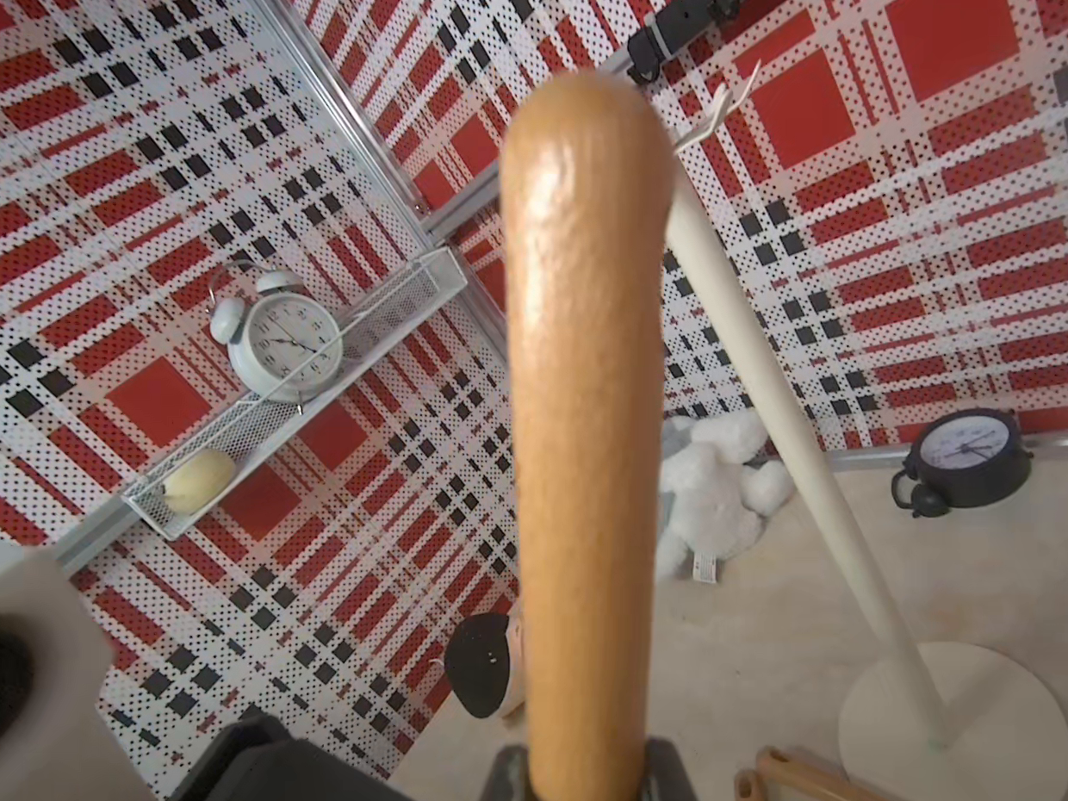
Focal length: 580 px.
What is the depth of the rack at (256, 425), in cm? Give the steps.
Physical size: about 45.2 cm
Opposite edges: (143, 519), (456, 257)
Size in pixels = sqrt((456 - 143)^2 + (519 - 257)^2) = 408 px
Depth = focal length * physical size / size in pixels = 580 * 45.2 / 408 = 64.3 cm
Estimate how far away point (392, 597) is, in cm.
80.2
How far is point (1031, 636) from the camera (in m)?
0.418
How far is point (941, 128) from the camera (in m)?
0.455
